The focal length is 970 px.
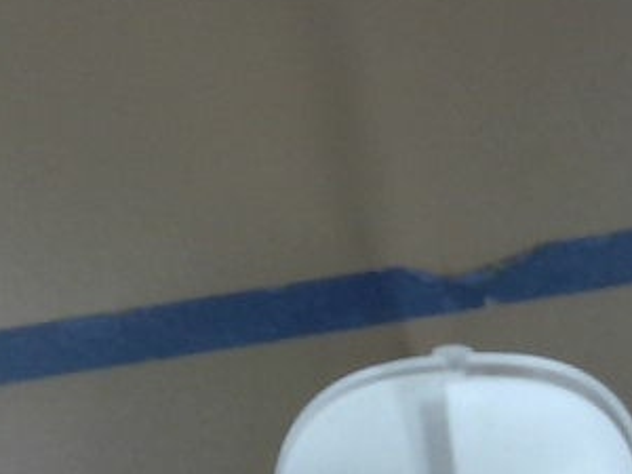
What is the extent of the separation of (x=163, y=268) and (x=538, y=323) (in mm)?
68

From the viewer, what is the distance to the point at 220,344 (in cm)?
17.7

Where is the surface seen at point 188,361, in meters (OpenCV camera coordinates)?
(-0.023, 0.023, 0.178)

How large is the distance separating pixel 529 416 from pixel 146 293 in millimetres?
77

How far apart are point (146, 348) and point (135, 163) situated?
0.109 feet

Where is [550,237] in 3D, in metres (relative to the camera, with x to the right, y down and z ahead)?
(0.042, 0.000, 0.172)

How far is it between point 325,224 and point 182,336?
33 mm

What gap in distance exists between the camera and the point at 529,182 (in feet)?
0.559

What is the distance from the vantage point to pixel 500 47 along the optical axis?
16.7 centimetres

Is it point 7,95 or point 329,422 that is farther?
point 7,95

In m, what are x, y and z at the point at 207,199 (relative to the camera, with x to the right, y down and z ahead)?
(-0.019, -0.006, 0.173)

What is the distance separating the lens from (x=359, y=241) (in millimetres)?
173

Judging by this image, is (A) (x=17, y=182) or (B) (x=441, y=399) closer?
(B) (x=441, y=399)

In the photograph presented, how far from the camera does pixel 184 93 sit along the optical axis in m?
0.170

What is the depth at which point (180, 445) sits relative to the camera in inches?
7.13

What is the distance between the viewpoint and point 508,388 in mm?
131

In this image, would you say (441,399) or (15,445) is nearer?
(441,399)

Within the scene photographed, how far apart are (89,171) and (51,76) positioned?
1.7cm

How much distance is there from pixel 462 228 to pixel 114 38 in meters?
0.067

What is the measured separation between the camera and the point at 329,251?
174mm

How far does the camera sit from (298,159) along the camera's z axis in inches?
6.75
